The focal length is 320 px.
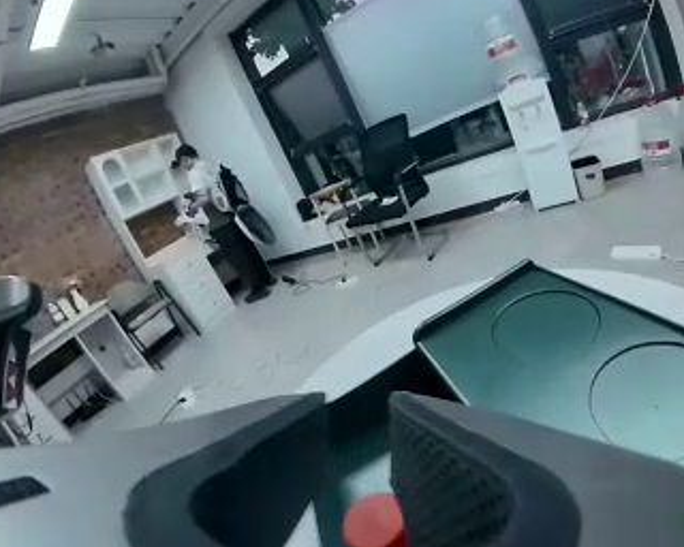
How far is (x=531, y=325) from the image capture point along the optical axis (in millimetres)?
237

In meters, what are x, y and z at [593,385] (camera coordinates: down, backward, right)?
(0.075, -0.170, 0.157)

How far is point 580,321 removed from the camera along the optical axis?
0.699 feet

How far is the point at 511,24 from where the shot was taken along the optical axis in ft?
6.048

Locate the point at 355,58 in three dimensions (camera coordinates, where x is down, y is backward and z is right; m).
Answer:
(-1.952, -2.554, 0.113)

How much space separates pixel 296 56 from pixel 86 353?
3.259 metres

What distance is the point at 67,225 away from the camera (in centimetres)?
254.7

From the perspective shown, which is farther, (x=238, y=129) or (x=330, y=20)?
(x=238, y=129)

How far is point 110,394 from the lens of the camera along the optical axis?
2.501m

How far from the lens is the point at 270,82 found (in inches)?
120.02

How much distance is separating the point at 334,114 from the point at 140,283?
8.595 feet

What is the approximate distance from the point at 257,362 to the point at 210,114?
2792 mm

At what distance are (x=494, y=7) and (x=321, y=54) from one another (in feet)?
5.218

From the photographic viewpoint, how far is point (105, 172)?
2.653m

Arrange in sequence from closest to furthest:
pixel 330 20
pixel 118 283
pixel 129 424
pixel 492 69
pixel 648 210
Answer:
1. pixel 648 210
2. pixel 492 69
3. pixel 129 424
4. pixel 330 20
5. pixel 118 283

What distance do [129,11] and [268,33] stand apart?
1383mm

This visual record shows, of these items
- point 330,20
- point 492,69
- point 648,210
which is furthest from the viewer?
point 330,20

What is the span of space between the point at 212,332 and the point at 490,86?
3214 mm

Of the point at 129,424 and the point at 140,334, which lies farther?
the point at 140,334

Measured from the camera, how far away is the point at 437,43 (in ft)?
7.163

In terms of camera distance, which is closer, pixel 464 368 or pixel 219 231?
pixel 464 368

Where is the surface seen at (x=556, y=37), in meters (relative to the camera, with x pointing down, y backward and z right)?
(-1.729, -1.733, 1.604)

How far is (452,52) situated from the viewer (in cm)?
216.8
